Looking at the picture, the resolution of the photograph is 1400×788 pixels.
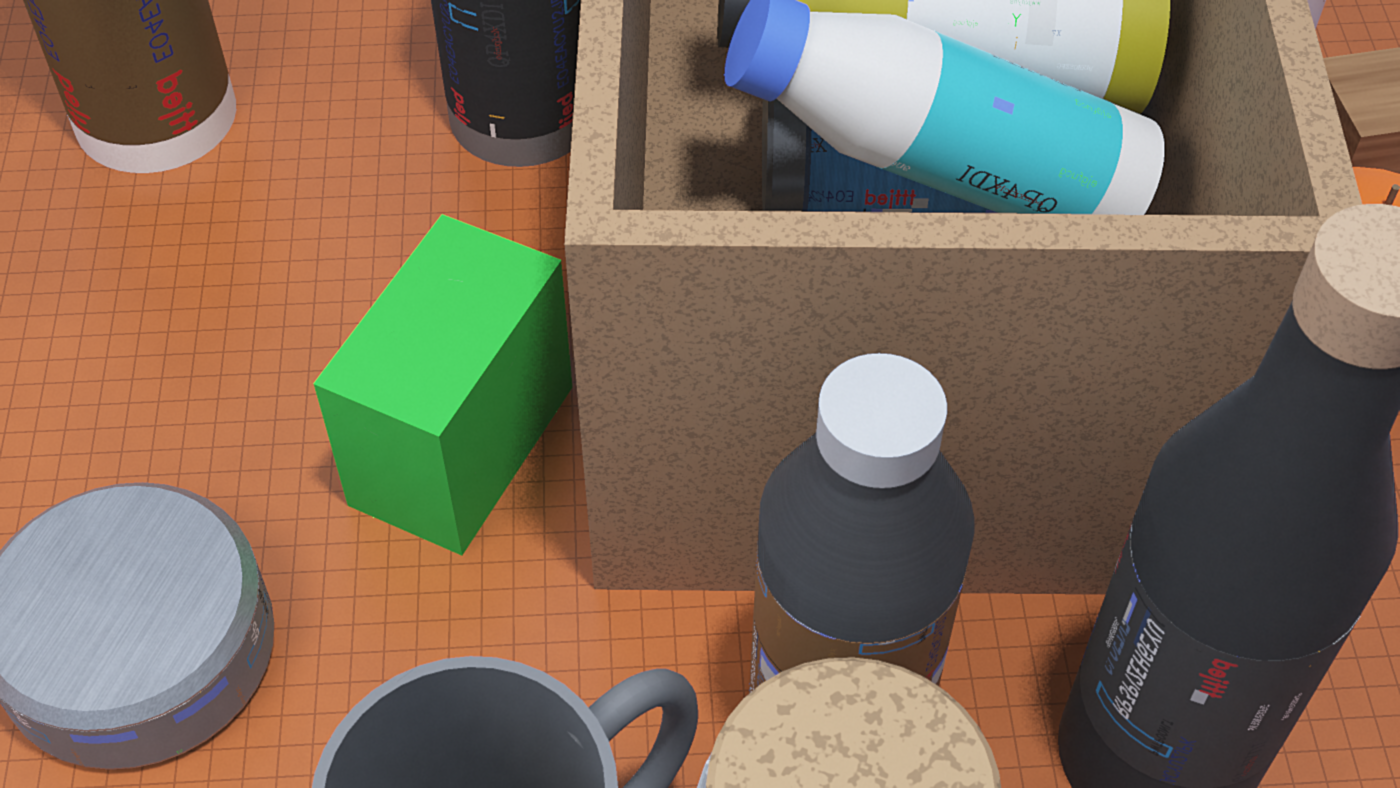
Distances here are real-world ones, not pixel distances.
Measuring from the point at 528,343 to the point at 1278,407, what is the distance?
25.7 centimetres

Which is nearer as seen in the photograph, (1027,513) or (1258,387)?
(1258,387)

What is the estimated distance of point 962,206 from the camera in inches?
25.04

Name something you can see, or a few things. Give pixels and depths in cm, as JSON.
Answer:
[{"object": "bottle", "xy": [863, 529], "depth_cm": 44.6}]

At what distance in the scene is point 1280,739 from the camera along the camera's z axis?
0.50m

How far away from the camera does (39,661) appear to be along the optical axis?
53.8cm

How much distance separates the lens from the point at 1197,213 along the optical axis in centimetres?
57.6

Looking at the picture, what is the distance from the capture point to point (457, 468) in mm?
567

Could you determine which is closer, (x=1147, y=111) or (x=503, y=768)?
(x=503, y=768)

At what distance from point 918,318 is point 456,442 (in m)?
0.16

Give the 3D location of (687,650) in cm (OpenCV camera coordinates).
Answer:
(-0.4, 8.1, 58.0)

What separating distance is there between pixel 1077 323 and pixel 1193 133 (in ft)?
0.44

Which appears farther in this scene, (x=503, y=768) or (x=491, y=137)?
(x=491, y=137)

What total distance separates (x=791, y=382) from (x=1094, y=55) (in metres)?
0.16

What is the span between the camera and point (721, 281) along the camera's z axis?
46.6 cm

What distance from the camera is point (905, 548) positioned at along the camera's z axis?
0.45 m

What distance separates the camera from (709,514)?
555mm

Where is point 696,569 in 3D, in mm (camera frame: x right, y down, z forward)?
(-1, 55, 582)
